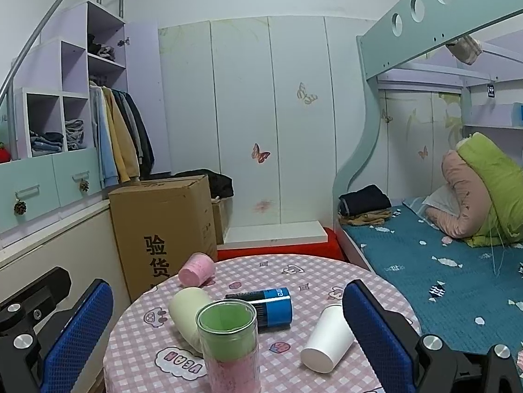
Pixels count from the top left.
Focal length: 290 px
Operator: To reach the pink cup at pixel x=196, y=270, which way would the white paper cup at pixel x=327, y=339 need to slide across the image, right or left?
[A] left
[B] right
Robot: A
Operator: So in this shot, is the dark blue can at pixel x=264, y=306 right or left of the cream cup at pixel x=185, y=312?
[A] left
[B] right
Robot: B
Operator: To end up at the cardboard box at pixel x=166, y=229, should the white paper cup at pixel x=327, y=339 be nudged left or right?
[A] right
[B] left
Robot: B
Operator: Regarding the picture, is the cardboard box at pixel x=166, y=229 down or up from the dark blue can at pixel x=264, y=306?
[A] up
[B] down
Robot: A
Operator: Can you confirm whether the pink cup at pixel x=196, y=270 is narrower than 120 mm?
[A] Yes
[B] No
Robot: A
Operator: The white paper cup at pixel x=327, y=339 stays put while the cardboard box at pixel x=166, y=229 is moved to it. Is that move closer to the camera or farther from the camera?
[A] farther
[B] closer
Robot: B
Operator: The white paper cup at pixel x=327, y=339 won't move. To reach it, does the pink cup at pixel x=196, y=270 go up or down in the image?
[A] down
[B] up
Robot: A
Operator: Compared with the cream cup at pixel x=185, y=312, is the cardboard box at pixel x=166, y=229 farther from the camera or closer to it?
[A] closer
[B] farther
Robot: B
